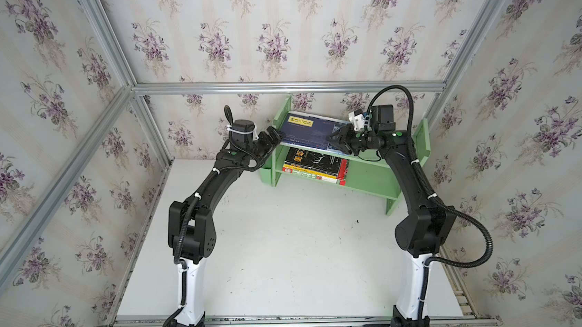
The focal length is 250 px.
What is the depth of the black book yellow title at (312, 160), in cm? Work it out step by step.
Physical size ≈ 21.7 cm
Edge pixels: (285, 154), (340, 165)
Size in the image = √((340 − 285)² + (165 − 154)²) = 56 px
Distance = focal length × physical size / size in the image = 250 × 21.7 / 56 = 96.9 cm
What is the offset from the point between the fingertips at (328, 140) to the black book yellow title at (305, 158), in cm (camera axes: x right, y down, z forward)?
-7.0, 5.3, 11.1
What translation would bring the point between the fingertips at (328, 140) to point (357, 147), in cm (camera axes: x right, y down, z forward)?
7.0, 3.7, -9.5
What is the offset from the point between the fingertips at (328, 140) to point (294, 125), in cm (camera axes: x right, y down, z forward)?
-11.5, -6.8, 5.9
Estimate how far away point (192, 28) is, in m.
0.881
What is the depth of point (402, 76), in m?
0.991
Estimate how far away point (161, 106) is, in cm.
110.1
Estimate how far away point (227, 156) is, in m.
0.705
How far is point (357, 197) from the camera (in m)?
1.109
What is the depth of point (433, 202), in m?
0.560
